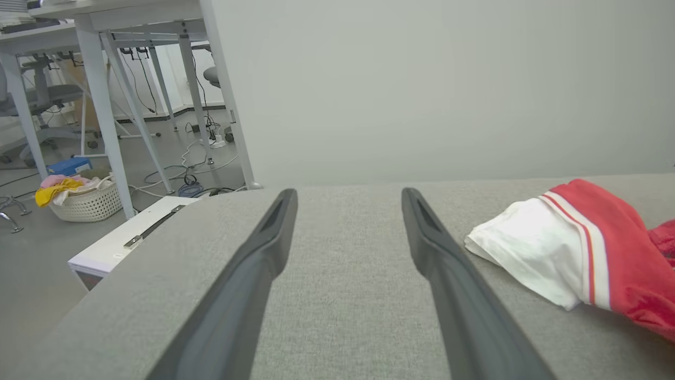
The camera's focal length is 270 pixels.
**How much distance separates the camera from the T-shirt at (575, 254) in centimeters? Round it. Spell it out.**
Twenty-three centimetres.

**I need to know: is pixel (56, 86) nearer the camera than pixel (175, 99) is?**
Yes.

**distance from camera to pixel (335, 38) in centimeters? Round it. Spell it out.**
Fifty-six centimetres.

**how far away is pixel (218, 231) from the camera in this shot
(in centimeters) Round it. Spell it out.**
Thirty-eight centimetres.

